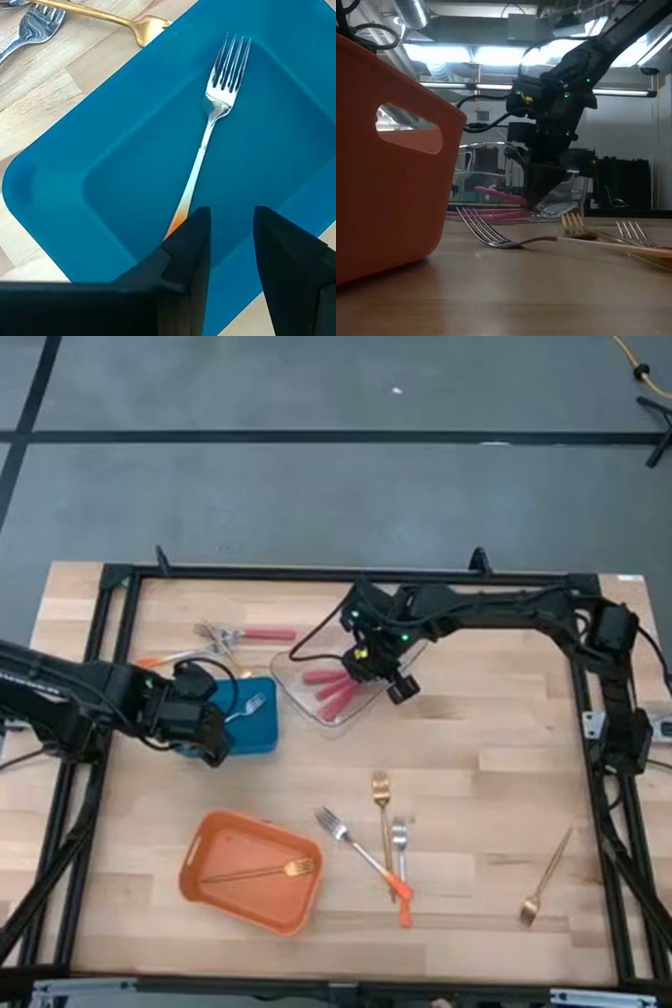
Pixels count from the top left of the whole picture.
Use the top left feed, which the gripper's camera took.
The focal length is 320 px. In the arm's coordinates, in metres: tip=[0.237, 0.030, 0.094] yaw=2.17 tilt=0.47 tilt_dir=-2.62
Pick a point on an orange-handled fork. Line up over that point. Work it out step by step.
Orange-handled fork: pixel (208, 131)
Going straight down, the gripper lands at: (210, 210)
Error right in the image ≈ -0.002 m
Error up in the image ≈ 0.052 m
Image right, in the arm's axes = (cos(yaw), sin(yaw)) = (cos(2.17), sin(2.17)) = (-0.564, 0.826)
Image up, in the arm's axes = (-sin(yaw), cos(yaw)) = (-0.826, -0.564)
Move = error right × image right + error up × image up = -0.002 × (-0.564, 0.826) + 0.052 × (-0.826, -0.564) = (-0.042, -0.031) m
Goal = tip + move = (0.237, 0.030) + (-0.042, -0.031) = (0.195, -0.001) m
Length of the move = √((-0.042)² + (-0.031)²) = 0.052 m
Lined up already (within 0.02 m)? 0.052 ≥ 0.02, so no
